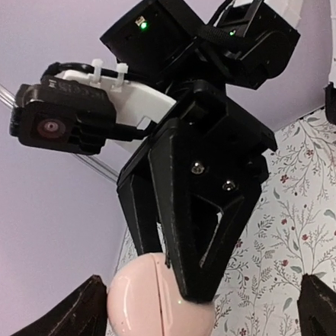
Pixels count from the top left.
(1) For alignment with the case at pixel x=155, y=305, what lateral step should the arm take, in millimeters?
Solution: 19 left
